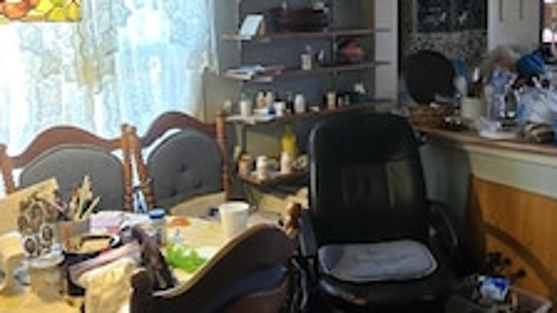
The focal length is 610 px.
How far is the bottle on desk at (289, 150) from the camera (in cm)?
309.6
